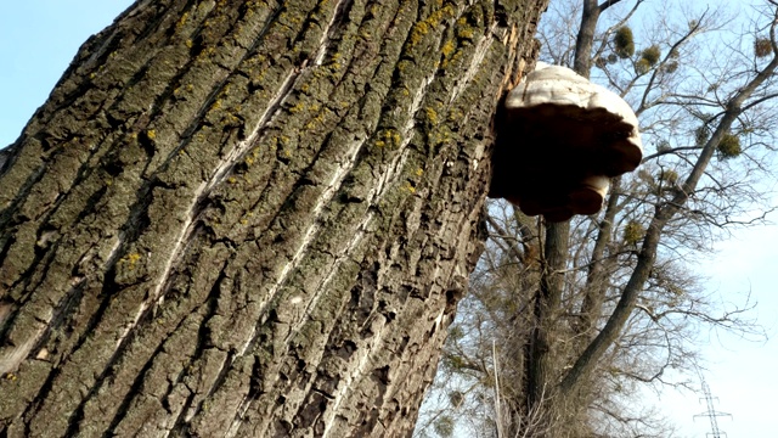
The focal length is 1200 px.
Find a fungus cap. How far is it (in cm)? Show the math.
Position in the image: (562, 144)
Endpoints: (520, 207), (601, 86)
Span in pixels = sqrt((601 - 520)^2 + (207 - 86)^2) = 146 px
True span: about 21.0 cm
Distance from the camera = focal length * true span / span in pixels = 1200 * 21.0 / 146 = 172.6 cm
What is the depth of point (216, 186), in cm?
131.4
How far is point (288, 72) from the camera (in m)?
1.387
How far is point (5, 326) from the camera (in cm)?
122.9
